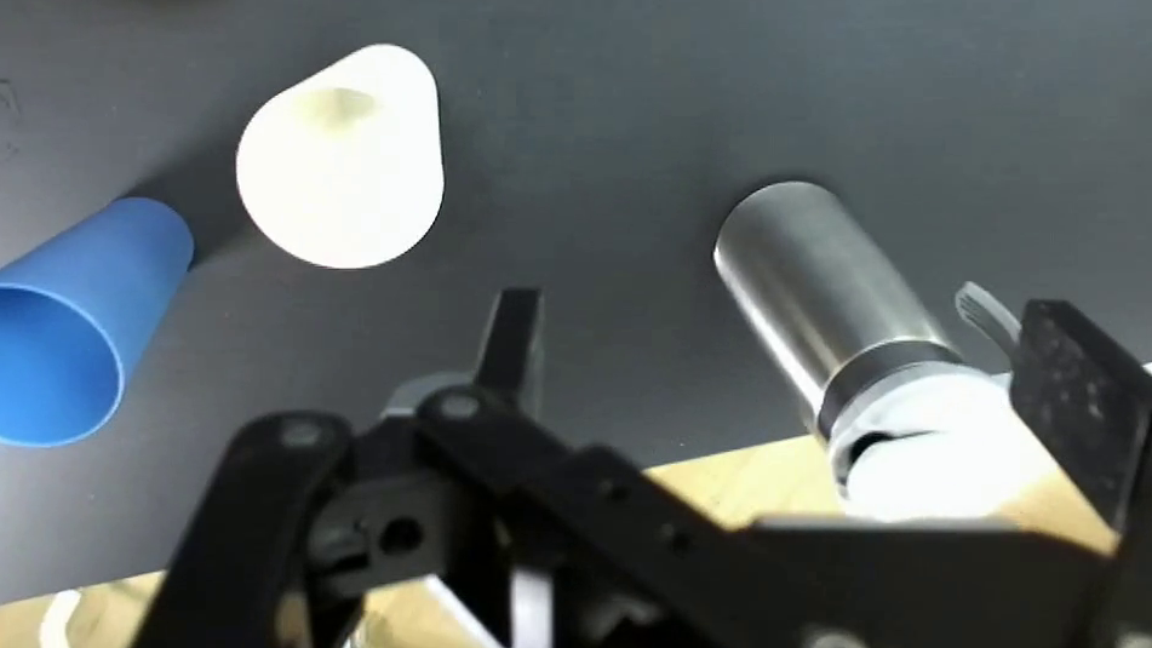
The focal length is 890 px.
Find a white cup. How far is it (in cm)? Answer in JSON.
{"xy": [340, 184], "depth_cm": 49.5}
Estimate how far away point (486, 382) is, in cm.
12.6
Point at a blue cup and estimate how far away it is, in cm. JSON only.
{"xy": [39, 336], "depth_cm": 48.7}
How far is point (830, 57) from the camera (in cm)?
55.7
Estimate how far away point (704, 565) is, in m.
0.081
